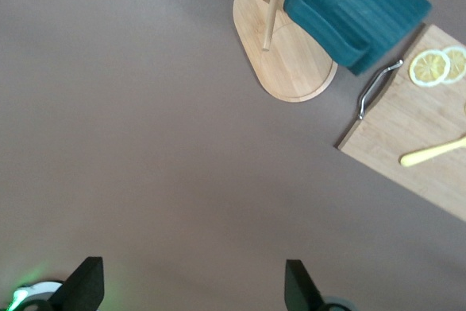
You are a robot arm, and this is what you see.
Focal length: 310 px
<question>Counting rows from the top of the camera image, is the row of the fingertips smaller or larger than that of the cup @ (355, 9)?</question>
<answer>The row number is larger for the fingertips.</answer>
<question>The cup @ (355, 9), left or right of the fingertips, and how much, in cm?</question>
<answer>Estimate: 12.3 cm right.</answer>
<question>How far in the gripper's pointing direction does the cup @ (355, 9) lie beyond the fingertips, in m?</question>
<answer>Close to 0.095 m.</answer>
